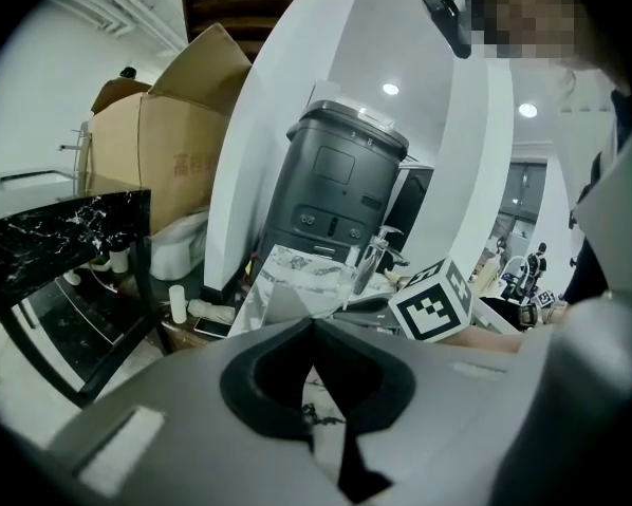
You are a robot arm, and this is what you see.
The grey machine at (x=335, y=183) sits 0.611 metres from the camera.
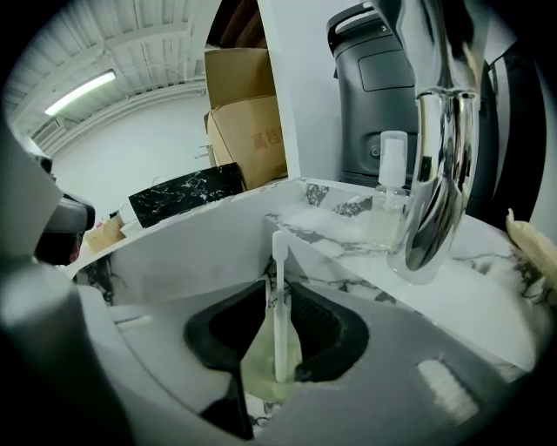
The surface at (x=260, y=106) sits 0.552 metres from the camera.
